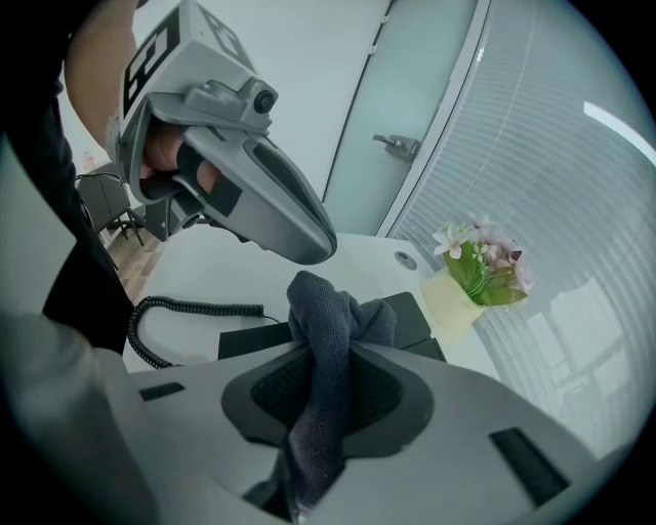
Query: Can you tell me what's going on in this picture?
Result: A gripper holds a dark grey cloth over a white desk with a pot of flowers, while a person's hand holds another grey gripper-like device nearby in an office-like room.
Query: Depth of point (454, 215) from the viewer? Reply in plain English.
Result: That's 34.2 centimetres.
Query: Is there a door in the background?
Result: Yes, there is.
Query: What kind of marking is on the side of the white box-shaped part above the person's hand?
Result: A blocky black-and-white pattern
